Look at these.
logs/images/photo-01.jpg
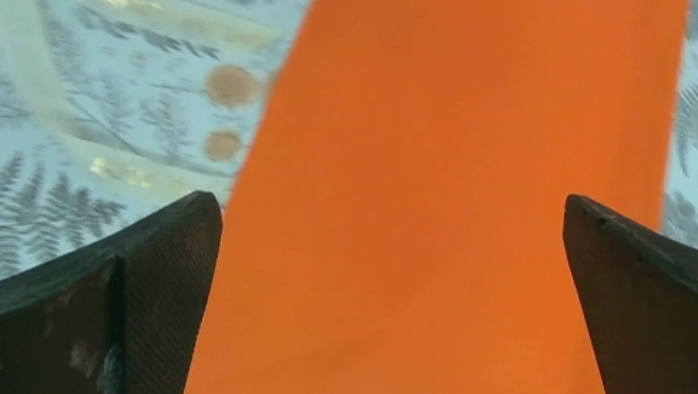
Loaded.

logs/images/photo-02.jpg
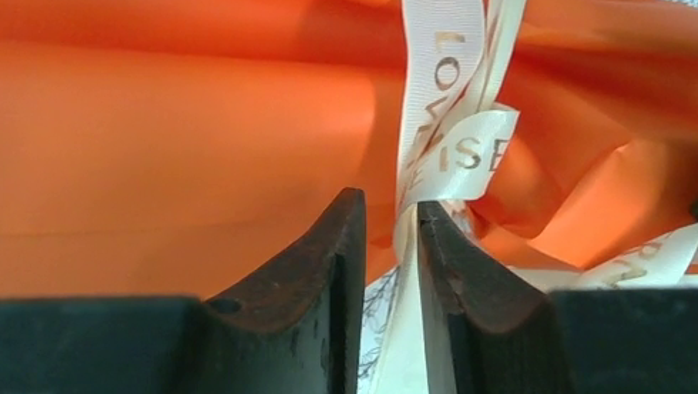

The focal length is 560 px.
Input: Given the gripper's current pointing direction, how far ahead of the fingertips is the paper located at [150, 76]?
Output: 25 millimeters.
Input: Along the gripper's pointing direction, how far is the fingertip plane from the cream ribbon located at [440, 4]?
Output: 45 millimeters in the pointing direction.
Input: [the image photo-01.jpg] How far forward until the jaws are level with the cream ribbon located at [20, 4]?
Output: Around 186 millimeters forward.
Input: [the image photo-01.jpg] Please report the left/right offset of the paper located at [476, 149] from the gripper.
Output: Roughly 59 millimeters to the right.
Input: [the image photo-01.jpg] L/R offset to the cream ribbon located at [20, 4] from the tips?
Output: Roughly 221 millimeters to the left for the cream ribbon located at [20, 4].
